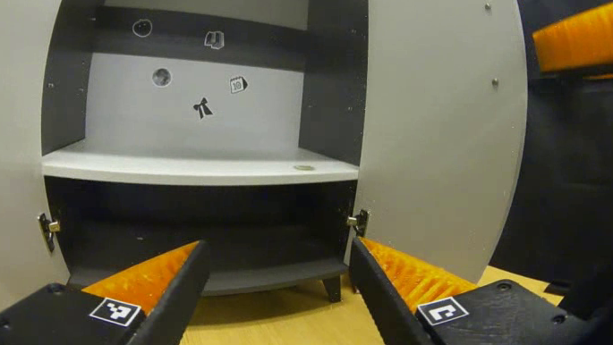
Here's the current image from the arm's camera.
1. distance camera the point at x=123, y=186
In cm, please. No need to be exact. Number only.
51
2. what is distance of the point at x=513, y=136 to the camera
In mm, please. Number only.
232
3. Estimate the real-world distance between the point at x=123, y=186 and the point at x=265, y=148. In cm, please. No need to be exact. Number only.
33
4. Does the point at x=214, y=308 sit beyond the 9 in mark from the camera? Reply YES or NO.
YES
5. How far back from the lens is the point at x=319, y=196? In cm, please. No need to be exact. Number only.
57
